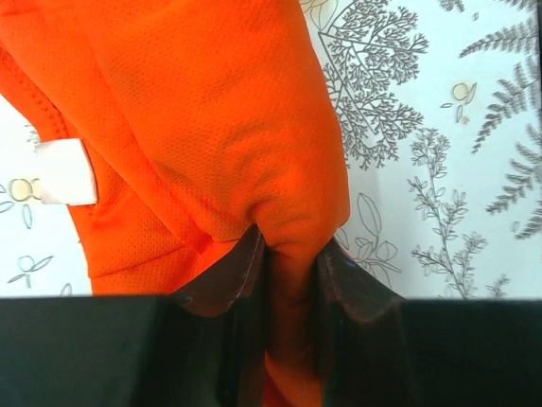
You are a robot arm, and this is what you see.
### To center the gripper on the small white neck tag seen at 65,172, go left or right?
Left, as far as I can tell.

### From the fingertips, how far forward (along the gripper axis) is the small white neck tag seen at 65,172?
About 0.6 inches.

